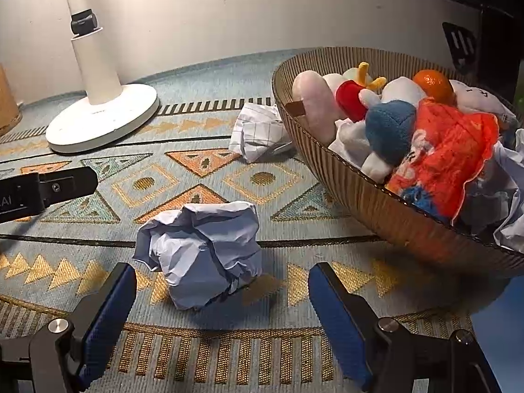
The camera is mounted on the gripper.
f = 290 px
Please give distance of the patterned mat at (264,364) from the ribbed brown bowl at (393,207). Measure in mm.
97mm
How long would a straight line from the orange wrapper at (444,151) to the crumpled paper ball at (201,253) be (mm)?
131mm
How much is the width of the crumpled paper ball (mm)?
65mm
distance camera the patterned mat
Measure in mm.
124mm
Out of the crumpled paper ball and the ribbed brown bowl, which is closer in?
the ribbed brown bowl
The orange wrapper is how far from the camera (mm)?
109mm
